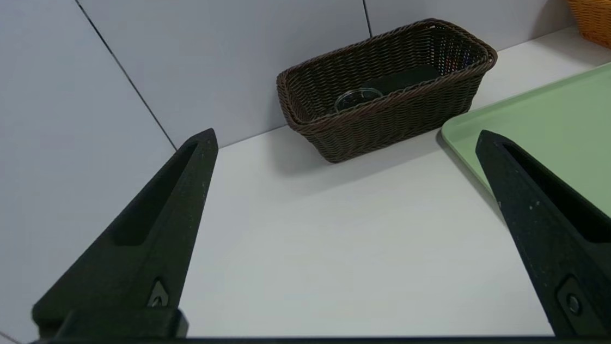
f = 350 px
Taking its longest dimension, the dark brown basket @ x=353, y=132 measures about 288 mm.
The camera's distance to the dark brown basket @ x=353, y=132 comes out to 484 mm.
